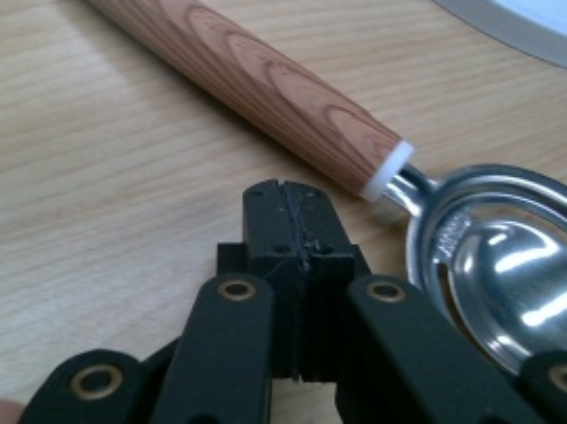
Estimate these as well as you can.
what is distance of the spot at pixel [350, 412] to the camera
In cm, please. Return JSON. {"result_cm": 7.7}
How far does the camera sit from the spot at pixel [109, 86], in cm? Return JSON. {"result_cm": 12.7}
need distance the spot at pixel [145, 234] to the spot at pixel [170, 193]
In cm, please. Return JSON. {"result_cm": 1.4}
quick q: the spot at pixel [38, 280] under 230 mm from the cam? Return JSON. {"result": true}
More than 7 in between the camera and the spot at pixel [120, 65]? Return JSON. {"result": false}
